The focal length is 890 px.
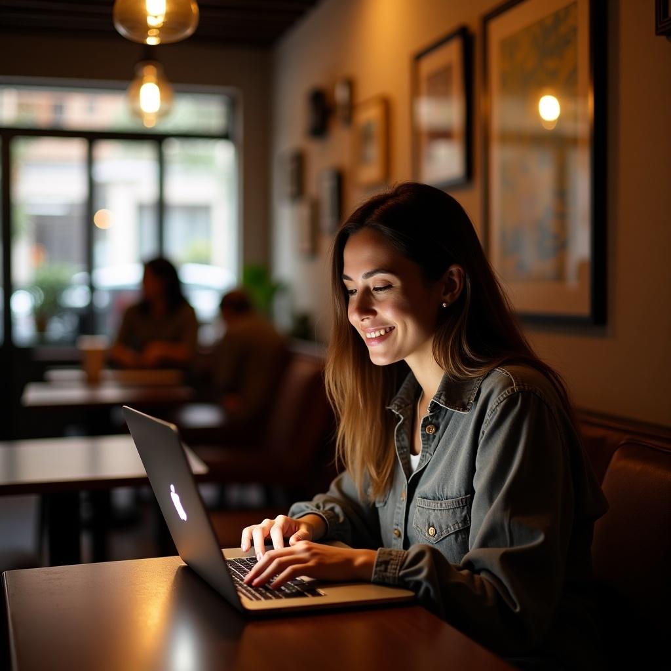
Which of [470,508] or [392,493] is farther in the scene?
[392,493]

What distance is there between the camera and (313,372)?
3.80 metres

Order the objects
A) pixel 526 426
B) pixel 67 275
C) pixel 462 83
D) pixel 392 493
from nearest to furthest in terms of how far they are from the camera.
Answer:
pixel 526 426 < pixel 392 493 < pixel 462 83 < pixel 67 275

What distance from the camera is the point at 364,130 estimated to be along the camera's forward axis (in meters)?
4.76

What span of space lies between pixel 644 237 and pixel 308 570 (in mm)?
1469

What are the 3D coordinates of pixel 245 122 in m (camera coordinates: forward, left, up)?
(7.09, 0.72, 1.70)

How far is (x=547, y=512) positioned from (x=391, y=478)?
1.62ft

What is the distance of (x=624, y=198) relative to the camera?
8.03 ft

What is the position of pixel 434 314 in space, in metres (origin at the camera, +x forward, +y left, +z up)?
(1.68, -0.19, 0.04)

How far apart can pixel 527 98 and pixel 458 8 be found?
84 cm

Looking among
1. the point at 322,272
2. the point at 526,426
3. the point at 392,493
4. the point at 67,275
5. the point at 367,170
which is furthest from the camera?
the point at 67,275

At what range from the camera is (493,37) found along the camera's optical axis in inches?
126

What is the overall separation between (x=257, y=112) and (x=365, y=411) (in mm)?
5635

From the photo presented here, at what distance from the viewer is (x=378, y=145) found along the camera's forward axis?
4469 mm

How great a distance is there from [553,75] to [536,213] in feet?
1.44

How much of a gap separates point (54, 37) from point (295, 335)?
2895 mm

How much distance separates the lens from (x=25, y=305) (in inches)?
271

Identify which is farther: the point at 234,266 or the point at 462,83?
the point at 234,266

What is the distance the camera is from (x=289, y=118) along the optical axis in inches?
256

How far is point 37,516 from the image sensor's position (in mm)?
4844

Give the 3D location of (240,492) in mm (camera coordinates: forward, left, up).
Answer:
(5711, 614, -1011)

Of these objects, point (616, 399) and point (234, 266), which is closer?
point (616, 399)

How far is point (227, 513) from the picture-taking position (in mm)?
2963
